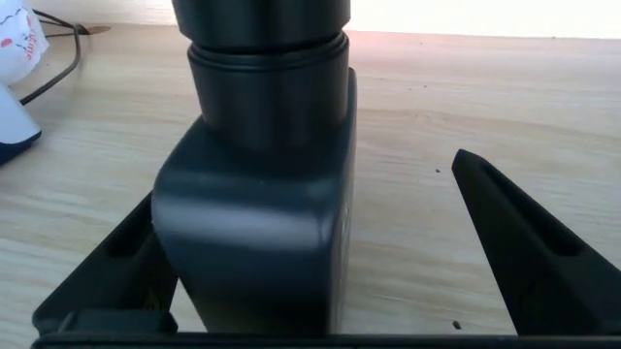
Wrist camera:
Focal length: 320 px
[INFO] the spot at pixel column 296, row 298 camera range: 2.4 in
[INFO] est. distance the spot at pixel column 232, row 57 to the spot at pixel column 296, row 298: 1.8 in
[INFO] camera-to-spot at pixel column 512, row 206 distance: 3.5 in
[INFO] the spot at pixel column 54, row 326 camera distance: 2.4 in
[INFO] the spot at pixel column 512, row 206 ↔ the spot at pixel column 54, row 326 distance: 4.4 in
